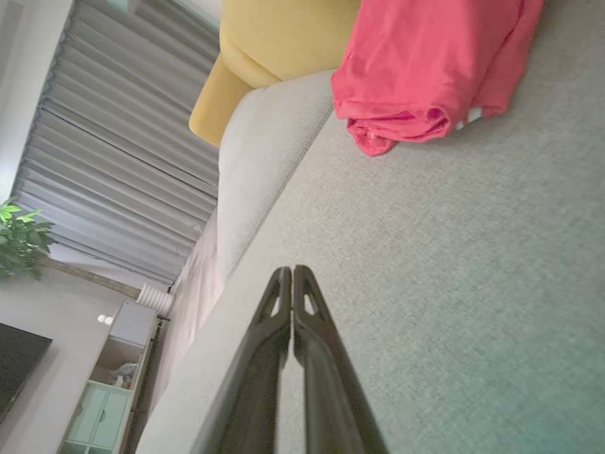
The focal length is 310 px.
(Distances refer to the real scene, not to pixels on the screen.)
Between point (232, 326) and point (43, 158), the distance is 4001 millimeters.
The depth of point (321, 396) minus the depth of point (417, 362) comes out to -90 millimeters.
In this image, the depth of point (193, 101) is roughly 3371 millimeters.
